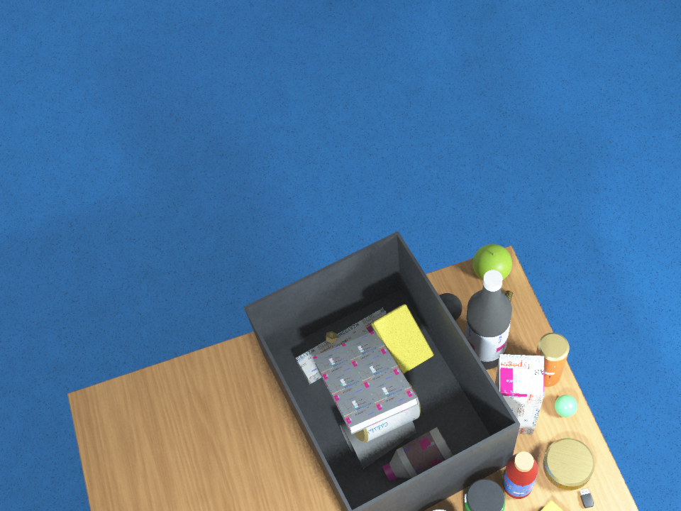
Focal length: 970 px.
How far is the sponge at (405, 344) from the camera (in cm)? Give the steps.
True size: about 10.3 cm
Opposite edges: (387, 313), (418, 364)
Size in pixels = sqrt((418 - 387)^2 + (364 - 313)^2) = 60 px
Depth = focal length * true size / size in pixels = 970 * 10.3 / 60 = 166.5 cm
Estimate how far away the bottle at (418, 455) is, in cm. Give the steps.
True size: about 11.7 cm
Opposite edges: (386, 473), (445, 441)
Size in pixels = sqrt((445 - 386)^2 + (473 - 441)^2) = 67 px
Depth = focal length * true size / size in pixels = 970 * 11.7 / 67 = 169.4 cm
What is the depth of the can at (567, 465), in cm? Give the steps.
True size: about 8.8 cm
Opposite edges: (557, 486), (580, 441)
Size in pixels = sqrt((580 - 557)^2 + (486 - 441)^2) = 51 px
Depth = focal length * true size / size in pixels = 970 * 8.8 / 51 = 167.4 cm
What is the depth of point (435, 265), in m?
2.895
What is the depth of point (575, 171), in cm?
300.6
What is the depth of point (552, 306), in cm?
279.8
